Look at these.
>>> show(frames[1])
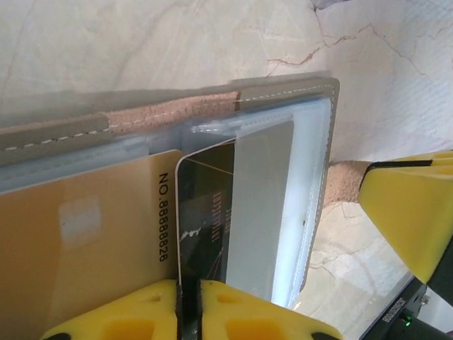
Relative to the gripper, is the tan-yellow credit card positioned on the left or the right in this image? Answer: left
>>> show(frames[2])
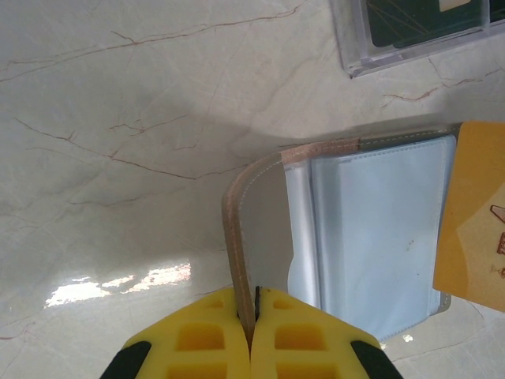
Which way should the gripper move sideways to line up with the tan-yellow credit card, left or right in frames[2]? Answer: right
